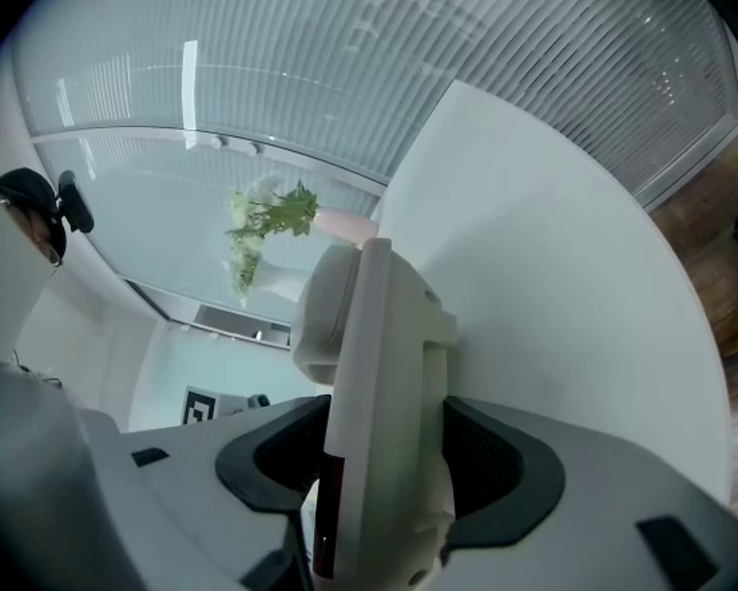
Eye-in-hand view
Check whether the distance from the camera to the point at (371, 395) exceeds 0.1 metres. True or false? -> False.
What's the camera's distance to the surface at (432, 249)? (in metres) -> Around 0.186 metres.
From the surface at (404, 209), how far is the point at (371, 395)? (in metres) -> Around 0.280 metres.
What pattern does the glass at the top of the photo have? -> Parallel ribbed lines
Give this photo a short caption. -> Gripper holding a white device
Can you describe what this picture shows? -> A gripper with black-padded jaws holds a white plastic object beside a white tabletop, with flowers in vases and glass partitions in the background.
